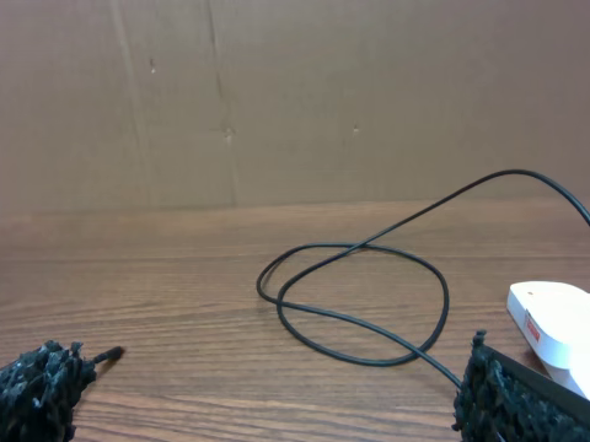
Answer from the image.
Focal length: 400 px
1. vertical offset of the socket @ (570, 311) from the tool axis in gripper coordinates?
11.3 cm down
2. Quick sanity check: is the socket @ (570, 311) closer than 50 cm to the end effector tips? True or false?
True
